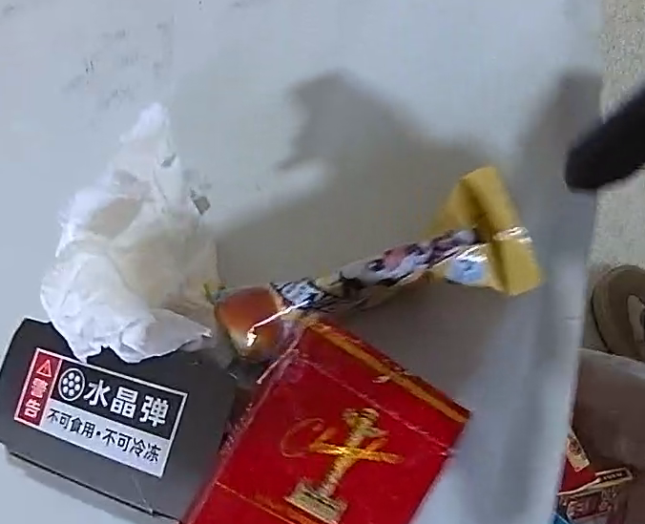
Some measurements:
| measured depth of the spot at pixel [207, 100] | 26 centimeters. |
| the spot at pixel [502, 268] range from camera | 17 centimeters. |
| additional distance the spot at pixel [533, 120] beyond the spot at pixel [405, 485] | 7 centimeters. |
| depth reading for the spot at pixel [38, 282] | 24 centimeters. |
